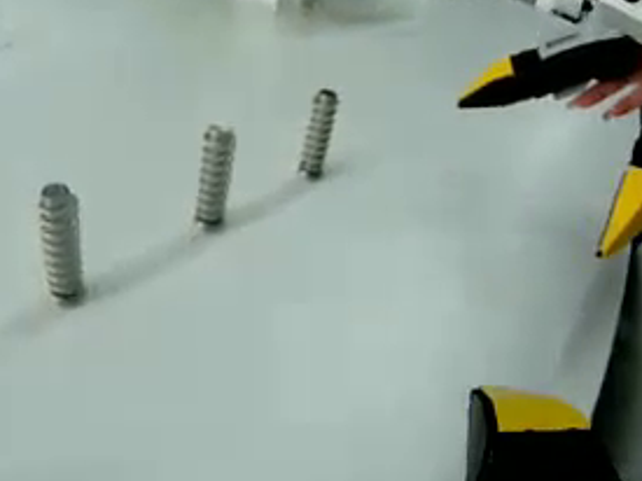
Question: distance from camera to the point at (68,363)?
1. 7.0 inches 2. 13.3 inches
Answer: 1.

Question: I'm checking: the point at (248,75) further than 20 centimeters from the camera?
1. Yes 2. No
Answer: 1.

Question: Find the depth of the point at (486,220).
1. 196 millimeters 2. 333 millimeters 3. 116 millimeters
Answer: 2.

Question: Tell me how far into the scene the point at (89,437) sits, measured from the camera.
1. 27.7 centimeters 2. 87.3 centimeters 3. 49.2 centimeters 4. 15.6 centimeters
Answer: 4.

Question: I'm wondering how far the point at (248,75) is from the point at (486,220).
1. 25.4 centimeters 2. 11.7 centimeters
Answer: 1.

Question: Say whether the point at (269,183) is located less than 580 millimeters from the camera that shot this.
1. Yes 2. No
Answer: 1.

